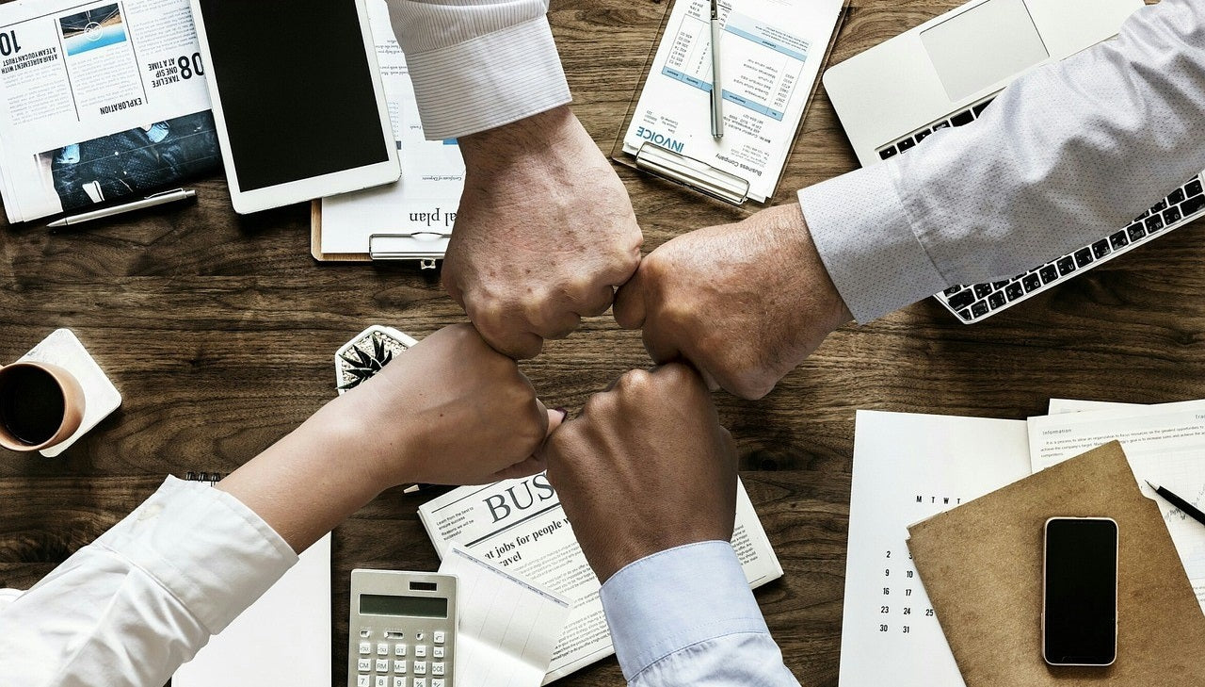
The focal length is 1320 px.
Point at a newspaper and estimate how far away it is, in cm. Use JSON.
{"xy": [555, 552], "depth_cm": 120.6}
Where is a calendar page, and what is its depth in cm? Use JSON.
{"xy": [882, 518], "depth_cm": 120.0}
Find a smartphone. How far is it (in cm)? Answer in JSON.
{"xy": [1080, 591], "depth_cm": 116.2}
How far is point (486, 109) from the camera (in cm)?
107.3
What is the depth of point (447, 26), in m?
1.054
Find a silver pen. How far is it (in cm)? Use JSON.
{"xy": [127, 207], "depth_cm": 122.8}
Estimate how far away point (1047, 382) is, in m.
1.197
